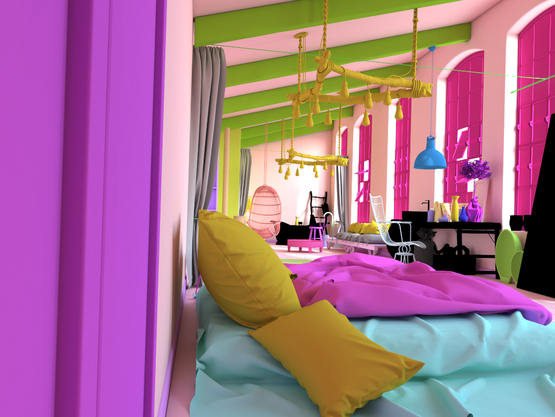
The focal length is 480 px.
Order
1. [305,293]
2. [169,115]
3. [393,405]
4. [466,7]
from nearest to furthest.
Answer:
[169,115]
[393,405]
[305,293]
[466,7]

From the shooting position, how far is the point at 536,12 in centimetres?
658

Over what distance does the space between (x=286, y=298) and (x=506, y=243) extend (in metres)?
5.30

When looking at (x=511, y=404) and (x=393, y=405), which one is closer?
(x=393, y=405)

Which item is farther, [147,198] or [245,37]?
[245,37]

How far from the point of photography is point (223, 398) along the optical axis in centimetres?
205

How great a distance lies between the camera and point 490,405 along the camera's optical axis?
2050mm

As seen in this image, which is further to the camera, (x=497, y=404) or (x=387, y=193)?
(x=387, y=193)

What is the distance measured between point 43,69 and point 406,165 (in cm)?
1087

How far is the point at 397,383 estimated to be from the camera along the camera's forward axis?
1.95m

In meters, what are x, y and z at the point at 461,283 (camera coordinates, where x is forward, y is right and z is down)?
(2.97, 1.14, 0.43)

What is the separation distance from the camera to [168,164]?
1786 mm

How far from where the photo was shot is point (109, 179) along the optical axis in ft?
1.85

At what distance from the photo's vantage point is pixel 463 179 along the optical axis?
323 inches

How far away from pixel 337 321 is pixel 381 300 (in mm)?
579

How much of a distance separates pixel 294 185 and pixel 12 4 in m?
15.6

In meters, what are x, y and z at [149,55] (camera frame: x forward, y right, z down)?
(1.17, -0.31, -0.39)

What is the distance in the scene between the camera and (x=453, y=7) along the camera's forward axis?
700 centimetres

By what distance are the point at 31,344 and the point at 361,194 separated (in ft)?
44.1

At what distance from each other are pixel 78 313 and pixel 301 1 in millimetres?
5559

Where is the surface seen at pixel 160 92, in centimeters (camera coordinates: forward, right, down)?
(129, -32, -33)

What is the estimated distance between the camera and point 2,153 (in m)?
0.31

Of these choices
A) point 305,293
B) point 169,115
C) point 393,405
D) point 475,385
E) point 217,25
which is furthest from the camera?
point 217,25
